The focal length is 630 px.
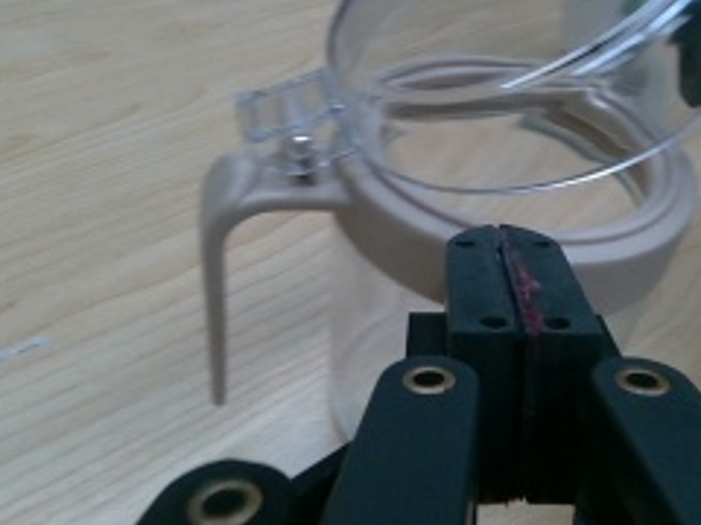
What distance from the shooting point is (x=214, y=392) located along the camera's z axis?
0.589 feet

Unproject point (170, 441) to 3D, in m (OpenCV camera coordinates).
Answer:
(-0.048, 0.049, 0.182)

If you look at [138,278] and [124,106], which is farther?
[124,106]

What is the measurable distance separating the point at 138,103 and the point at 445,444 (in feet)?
0.941

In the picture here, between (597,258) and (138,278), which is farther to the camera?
(138,278)

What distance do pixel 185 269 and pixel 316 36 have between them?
203 millimetres

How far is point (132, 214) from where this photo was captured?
0.251 meters

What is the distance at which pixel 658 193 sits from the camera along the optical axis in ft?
0.398

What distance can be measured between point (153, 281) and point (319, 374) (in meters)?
0.069

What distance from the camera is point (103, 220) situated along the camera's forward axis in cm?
24.8

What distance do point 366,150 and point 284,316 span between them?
4.08 inches

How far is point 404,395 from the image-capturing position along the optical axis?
0.068m

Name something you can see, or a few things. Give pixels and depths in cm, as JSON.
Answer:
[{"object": "handle", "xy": [220, 252], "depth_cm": 12.3}]

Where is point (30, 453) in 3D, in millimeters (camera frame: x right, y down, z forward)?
(-83, 50, 180)

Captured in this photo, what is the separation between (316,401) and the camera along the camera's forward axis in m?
0.193

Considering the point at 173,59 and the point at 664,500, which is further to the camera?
the point at 173,59

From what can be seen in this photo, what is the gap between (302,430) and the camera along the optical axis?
0.608 feet

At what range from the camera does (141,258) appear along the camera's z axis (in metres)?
0.234
